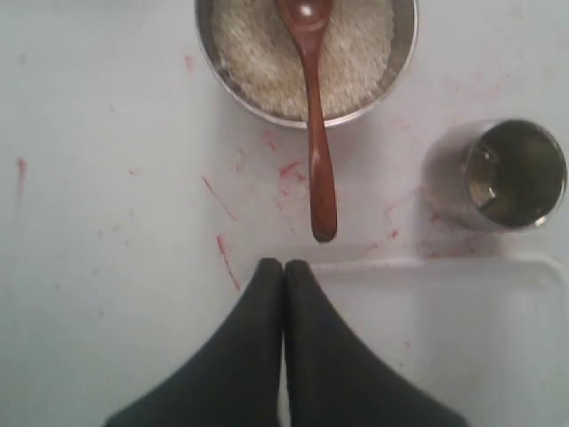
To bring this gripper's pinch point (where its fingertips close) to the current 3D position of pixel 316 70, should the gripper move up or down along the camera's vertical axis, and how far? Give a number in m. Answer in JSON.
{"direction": "up", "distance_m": 0.112}

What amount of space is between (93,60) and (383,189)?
0.24m

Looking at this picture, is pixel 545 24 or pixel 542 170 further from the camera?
pixel 545 24

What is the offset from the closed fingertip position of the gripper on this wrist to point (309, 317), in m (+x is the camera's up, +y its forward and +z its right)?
(0.007, -0.032, 0.006)

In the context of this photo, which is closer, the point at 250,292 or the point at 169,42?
the point at 250,292

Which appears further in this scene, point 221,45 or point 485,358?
point 485,358

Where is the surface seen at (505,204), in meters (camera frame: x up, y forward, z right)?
(-0.007, 0.323, 0.163)

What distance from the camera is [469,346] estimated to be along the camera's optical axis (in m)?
0.35

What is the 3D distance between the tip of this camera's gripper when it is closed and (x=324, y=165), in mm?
148

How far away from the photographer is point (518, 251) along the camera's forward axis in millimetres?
354

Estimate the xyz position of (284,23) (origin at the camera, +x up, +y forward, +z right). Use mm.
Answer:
(114, 295, 0)

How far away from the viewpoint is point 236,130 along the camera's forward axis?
33.5 centimetres

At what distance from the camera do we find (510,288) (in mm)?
352

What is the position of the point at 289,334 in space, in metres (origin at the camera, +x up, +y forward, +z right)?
(-0.031, 0.098, 0.001)

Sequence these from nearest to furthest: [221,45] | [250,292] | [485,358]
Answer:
1. [250,292]
2. [221,45]
3. [485,358]

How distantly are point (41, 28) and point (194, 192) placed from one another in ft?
0.53

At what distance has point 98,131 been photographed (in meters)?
0.33

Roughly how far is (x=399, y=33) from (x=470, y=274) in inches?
7.62

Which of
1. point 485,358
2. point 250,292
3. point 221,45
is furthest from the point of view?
point 485,358

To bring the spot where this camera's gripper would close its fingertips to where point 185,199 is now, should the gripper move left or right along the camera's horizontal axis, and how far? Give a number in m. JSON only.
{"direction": "left", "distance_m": 0.073}

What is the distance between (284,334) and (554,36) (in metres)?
0.38

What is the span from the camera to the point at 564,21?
0.37 m

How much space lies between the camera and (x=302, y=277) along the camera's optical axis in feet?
0.34

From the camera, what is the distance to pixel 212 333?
1.075ft

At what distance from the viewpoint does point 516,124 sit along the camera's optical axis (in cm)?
27.5

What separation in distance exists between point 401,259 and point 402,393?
0.29m

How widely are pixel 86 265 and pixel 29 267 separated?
39 millimetres
